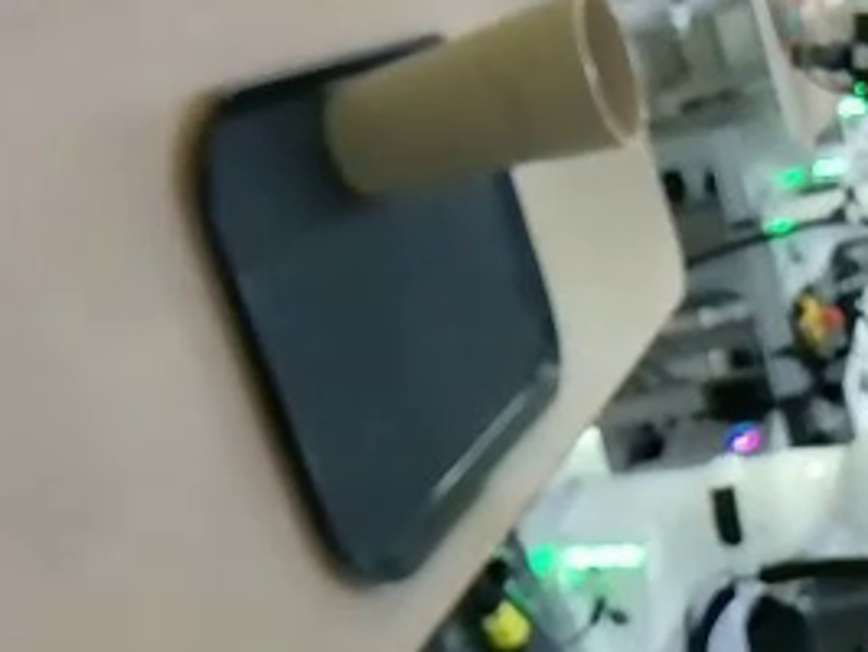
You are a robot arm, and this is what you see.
What's the end-to-end length of the cup located at (540, 86)?
about 6.6 inches
Where along the depth axis is the black tray located at (393, 314), counting from the camera?
about 25.9 inches
teleop here, will the cup located at (540, 86) fit between the pads at 5 inches open? Yes or no?
yes
In this picture, how far from the camera is the cup located at (540, 86)?
about 22.3 inches
From the black tray located at (393, 314), how far is the cup located at (540, 86)?
about 6.4 inches
